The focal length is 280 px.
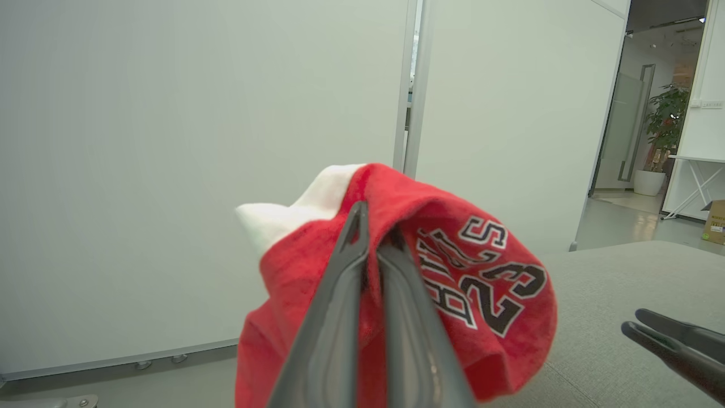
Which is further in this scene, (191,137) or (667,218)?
(667,218)

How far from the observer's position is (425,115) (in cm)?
85.2

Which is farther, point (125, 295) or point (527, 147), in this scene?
point (527, 147)

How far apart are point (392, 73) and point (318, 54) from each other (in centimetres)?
21.3

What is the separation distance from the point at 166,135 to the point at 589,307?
3.198 feet

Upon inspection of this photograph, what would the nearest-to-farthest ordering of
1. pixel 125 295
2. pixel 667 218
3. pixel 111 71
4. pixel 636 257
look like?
1. pixel 111 71
2. pixel 125 295
3. pixel 636 257
4. pixel 667 218

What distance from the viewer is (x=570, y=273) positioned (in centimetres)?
66.9

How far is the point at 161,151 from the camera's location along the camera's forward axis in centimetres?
62.6

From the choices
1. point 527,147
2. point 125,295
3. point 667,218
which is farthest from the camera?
point 667,218

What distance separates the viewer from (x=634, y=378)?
0.378 m

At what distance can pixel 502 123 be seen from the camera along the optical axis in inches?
38.02

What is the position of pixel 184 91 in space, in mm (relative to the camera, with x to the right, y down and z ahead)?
(-402, -280, 609)

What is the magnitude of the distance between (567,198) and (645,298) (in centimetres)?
76.8

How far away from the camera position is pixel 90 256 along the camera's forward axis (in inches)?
24.65

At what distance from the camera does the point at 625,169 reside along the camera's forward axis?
3681 mm

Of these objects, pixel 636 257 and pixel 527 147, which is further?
pixel 527 147

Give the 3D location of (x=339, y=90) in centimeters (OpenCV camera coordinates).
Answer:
(-6.3, -33.4, 73.8)

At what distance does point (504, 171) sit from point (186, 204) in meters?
1.038

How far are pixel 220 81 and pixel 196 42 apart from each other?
0.088 meters

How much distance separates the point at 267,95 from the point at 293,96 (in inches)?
2.55

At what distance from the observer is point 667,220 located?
9.775ft

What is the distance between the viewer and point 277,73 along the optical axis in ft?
2.198

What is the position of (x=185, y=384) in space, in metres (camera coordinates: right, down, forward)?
(-0.481, 0.458, 0.725)
